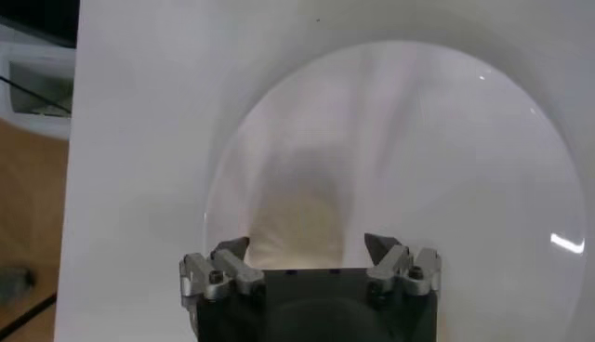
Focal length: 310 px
Operator: Guess how far the bun at (299, 223) is from the lens. [centimetres] Tell me briefly.
Robot: About 26.4 centimeters from the camera.
Operator: Please report the distance between the lens and point (118, 269). [centimetres] Tell me briefly.
Robot: Roughly 26.1 centimeters from the viewpoint.
Operator: Tell me whether point (61, 190) is closer to the camera than point (180, 80). True or false?
Robot: false
Operator: Let me know whether point (66, 259) is farther from the camera than 50 centimeters. True or false?
Robot: false
Operator: Depth of point (475, 135) from the viewer, in centimetres? Tell me briefly.
Robot: Depth: 26.4 centimeters.
